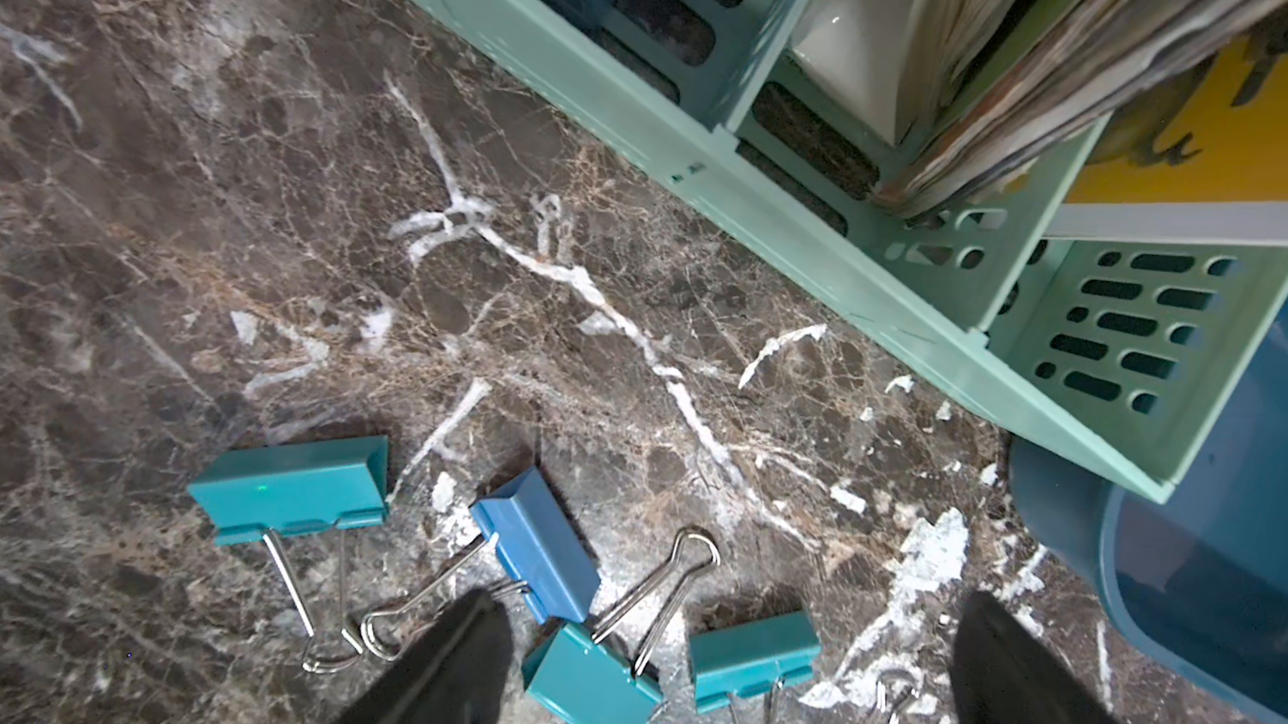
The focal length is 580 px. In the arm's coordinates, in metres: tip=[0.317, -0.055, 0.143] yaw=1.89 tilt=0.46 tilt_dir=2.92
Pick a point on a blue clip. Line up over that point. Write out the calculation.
Blue clip: at (542, 554)
Where the gripper would land: (641, 407)
Error right in the image ≈ -0.036 m
Error up in the image ≈ -0.042 m
Image right, in the arm's axes = (cos(yaw), sin(yaw)) = (cos(1.89), sin(1.89)) = (-0.314, 0.949)
Image up, in the arm's axes = (-sin(yaw), cos(yaw)) = (-0.949, -0.314)
Move = error right × image right + error up × image up = -0.036 × (-0.314, 0.949) + (-0.042) × (-0.949, -0.314) = (0.051, -0.021) m
Target = tip + move = (0.317, -0.055) + (0.051, -0.021) = (0.368, -0.076) m
Length of the move = √(0.051² + (-0.021)²) = 0.055 m
Lined up to begin with (within 0.02 m)? 0.055 ≥ 0.02, so no
